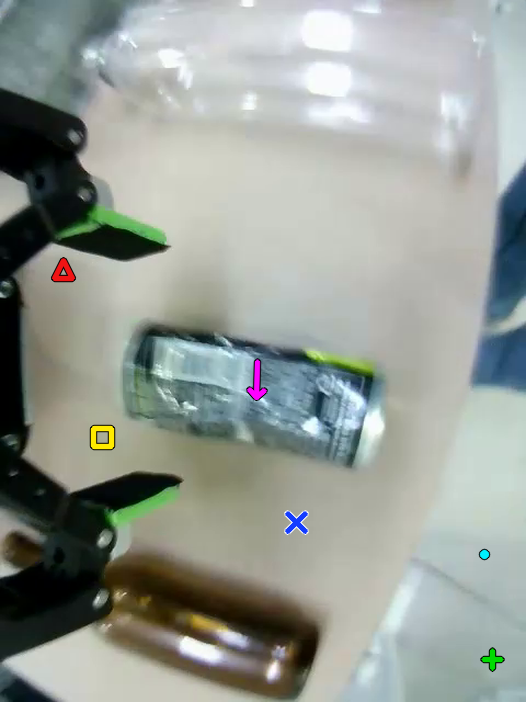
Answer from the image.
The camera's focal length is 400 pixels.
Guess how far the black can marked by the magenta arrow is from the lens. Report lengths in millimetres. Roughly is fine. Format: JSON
{"result_mm": 162}
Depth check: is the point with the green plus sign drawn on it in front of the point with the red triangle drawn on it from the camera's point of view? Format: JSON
{"result": false}
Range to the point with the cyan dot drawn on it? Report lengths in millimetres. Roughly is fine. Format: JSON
{"result_mm": 834}
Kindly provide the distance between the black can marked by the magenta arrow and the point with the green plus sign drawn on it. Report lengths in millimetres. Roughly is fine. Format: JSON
{"result_mm": 1309}
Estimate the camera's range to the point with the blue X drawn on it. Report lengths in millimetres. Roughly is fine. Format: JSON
{"result_mm": 191}
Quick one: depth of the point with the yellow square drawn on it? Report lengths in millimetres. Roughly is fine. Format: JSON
{"result_mm": 208}
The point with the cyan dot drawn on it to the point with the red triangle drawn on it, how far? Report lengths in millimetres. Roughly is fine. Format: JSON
{"result_mm": 1106}
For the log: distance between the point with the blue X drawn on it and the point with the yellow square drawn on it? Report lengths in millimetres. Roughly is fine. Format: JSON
{"result_mm": 115}
